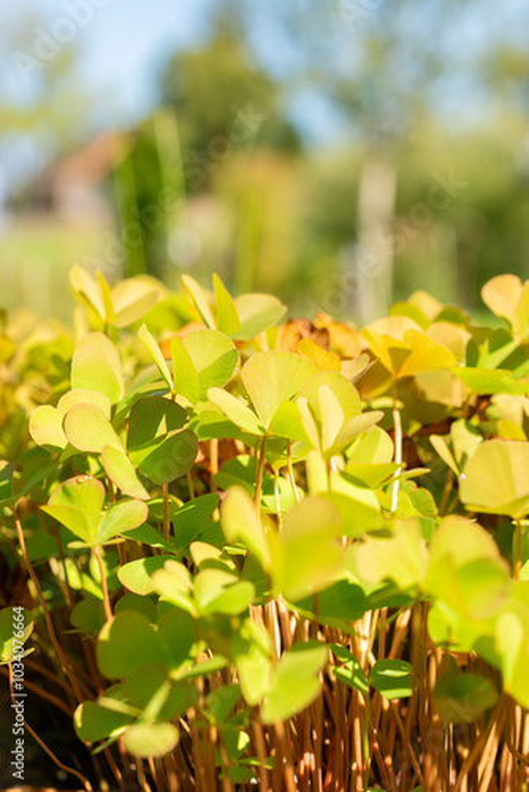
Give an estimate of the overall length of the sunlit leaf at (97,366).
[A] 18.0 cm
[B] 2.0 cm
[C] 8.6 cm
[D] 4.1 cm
[B] 2.0 cm
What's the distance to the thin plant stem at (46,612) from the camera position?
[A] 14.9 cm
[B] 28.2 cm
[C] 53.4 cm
[B] 28.2 cm
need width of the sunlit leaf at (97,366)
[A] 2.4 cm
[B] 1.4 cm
[B] 1.4 cm
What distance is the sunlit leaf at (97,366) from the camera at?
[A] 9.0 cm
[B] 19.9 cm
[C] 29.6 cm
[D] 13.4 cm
[C] 29.6 cm
